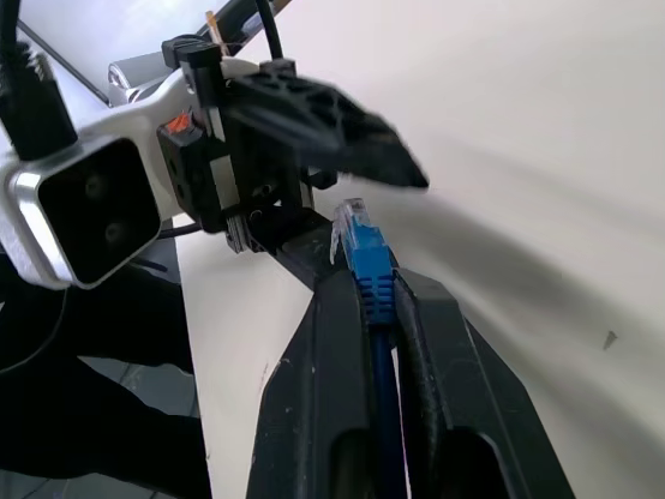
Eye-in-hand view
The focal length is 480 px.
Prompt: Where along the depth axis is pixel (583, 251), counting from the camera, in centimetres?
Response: 17.1

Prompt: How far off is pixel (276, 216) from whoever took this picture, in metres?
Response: 0.188

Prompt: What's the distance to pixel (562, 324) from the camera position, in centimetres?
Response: 16.1

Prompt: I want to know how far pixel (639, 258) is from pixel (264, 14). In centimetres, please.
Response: 15.5

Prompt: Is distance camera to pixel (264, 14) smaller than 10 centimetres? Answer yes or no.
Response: no

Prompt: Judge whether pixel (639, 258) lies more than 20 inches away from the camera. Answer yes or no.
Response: no

